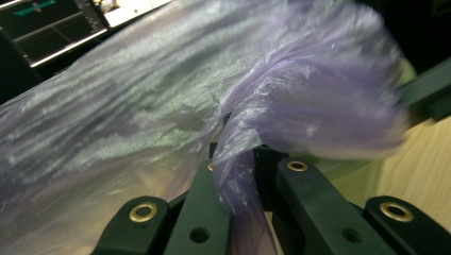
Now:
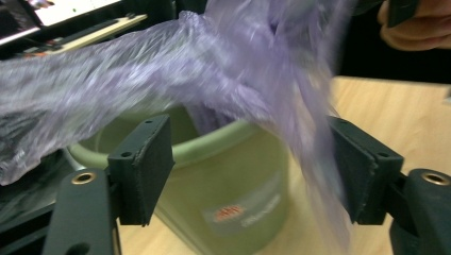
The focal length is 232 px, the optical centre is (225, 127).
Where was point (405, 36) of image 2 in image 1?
out of view
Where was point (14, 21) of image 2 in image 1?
[88, 25]
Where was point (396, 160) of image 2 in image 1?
on the gripper
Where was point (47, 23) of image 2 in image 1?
[113, 25]
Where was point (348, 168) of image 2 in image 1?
on the gripper
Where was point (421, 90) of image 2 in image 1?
out of view
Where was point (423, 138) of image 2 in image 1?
out of view
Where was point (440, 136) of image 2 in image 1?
out of view
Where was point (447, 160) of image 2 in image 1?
out of view
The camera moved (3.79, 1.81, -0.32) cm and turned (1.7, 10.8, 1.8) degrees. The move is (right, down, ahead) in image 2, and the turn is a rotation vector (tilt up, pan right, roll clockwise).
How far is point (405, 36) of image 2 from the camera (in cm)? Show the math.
Match in image 1: out of view, so can't triangulate
Depth by eye ~ 18.0 cm
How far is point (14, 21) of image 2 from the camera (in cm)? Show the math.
Match in image 1: (88, 25)
Lens distortion: small
Corrected for the turn = (88, 25) rotated by (-1.7, -10.8, -1.8) degrees = (20, 24)
Shift in x = 20 - 14 = 6 px, too small to triangulate
Depth by eye ~ 140.3 cm
